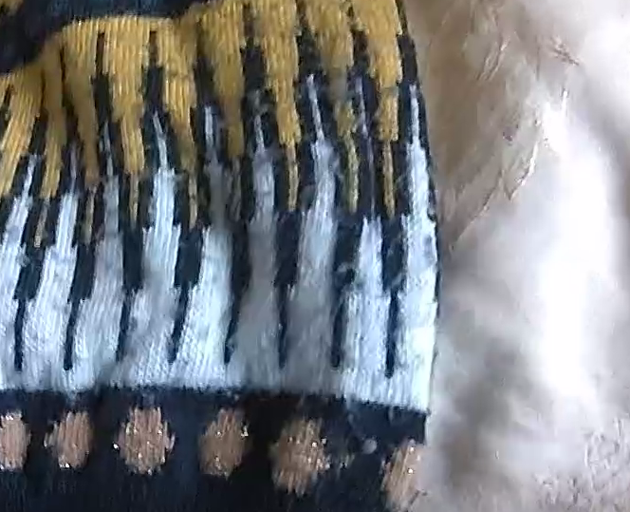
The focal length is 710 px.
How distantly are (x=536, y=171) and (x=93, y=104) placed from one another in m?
0.091

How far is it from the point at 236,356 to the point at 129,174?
43 millimetres

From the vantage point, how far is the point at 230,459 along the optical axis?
0.388ft

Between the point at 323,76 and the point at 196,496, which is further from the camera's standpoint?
the point at 323,76

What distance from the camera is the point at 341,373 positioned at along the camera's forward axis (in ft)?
0.388

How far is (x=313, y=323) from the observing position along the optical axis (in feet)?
0.401

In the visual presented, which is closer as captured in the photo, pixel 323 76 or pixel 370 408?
pixel 370 408

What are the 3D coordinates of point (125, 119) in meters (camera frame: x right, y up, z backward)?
(-0.038, 0.029, -0.140)

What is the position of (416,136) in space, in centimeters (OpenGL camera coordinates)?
(2.0, 2.4, -13.7)

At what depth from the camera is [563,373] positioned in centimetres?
12.8

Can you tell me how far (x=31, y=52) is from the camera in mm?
157

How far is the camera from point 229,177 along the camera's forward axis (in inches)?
5.29

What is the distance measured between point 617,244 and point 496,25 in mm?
52

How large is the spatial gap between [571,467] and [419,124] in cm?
7.1

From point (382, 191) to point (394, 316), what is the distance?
24mm

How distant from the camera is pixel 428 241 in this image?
0.129 meters

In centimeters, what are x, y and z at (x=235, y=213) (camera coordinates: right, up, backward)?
(-1.5, 0.8, -13.2)

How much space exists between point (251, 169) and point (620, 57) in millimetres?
84

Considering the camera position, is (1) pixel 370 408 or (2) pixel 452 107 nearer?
(1) pixel 370 408

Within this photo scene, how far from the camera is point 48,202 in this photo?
139 mm

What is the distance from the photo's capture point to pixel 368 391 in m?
0.117
